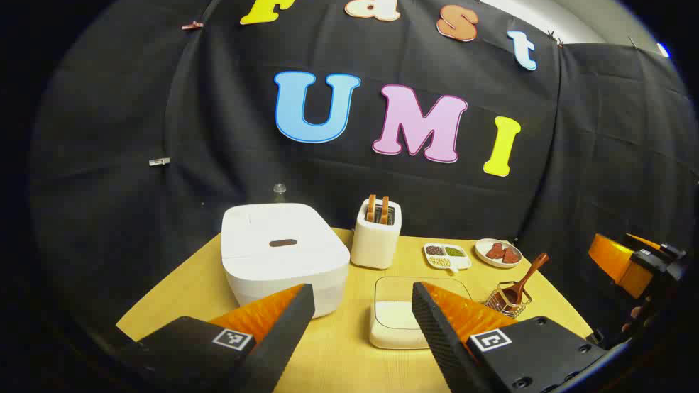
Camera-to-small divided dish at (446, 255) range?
28.2 inches
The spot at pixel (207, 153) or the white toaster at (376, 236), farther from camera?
the spot at pixel (207, 153)
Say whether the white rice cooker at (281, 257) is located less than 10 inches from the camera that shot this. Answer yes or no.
no
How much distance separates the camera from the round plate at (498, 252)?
28.2 inches
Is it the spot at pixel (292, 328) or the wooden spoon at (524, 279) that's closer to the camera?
the spot at pixel (292, 328)
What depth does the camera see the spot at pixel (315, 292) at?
14.5 inches
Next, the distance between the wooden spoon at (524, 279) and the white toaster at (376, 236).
16.4 inches
